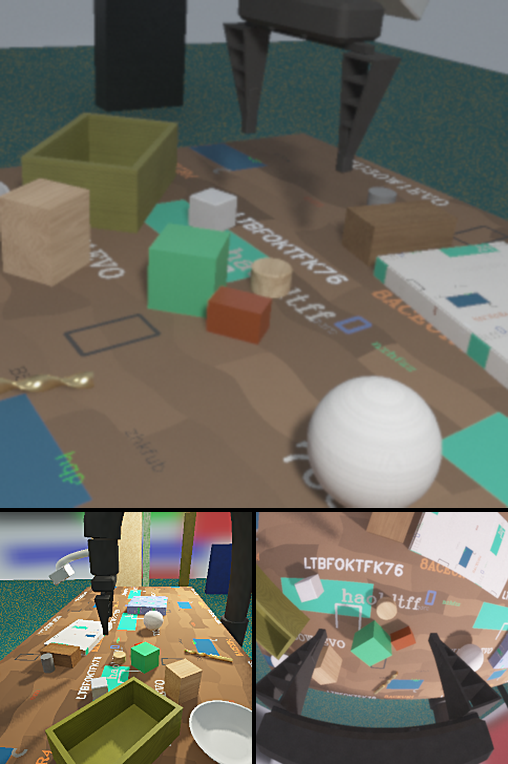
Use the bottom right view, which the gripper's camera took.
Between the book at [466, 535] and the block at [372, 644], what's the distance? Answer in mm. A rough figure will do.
222 mm.
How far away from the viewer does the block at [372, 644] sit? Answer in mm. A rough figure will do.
219 mm.
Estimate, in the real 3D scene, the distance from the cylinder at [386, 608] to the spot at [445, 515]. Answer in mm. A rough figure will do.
167 mm.
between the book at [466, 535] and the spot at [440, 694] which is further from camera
The spot at [440, 694].
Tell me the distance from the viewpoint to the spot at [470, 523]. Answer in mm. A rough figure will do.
123 mm.
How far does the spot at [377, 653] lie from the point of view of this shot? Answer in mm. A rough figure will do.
233 mm.
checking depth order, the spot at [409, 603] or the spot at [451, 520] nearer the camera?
The spot at [451, 520].
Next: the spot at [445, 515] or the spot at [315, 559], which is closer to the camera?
The spot at [445, 515].
